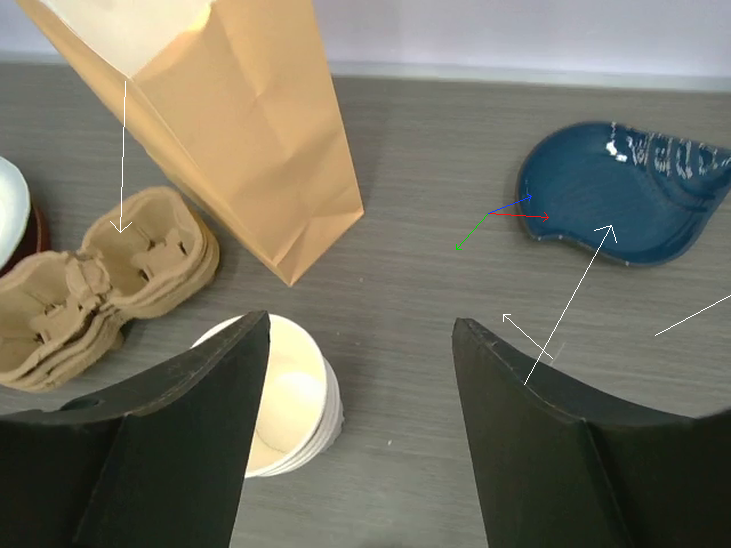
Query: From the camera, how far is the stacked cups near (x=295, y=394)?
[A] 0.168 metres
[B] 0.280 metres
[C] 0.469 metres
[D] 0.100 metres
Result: B
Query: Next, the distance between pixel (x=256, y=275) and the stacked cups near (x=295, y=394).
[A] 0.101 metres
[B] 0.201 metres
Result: B
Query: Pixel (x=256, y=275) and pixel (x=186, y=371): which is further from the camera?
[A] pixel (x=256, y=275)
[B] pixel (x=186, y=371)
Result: A
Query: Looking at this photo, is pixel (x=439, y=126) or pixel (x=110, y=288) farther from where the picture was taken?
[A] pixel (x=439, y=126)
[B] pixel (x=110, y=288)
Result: A
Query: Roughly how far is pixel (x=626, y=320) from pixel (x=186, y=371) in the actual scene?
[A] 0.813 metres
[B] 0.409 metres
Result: B
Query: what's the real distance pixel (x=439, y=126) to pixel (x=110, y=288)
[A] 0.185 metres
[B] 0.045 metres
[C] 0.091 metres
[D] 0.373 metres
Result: D
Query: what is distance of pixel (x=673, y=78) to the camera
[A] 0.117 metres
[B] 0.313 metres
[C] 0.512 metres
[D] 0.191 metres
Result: C
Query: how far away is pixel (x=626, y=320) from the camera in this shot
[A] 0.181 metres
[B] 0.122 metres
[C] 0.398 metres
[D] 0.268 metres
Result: C
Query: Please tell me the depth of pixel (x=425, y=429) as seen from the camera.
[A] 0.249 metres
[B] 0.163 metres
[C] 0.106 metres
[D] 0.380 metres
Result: D
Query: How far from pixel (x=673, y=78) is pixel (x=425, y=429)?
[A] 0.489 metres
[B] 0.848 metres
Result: A
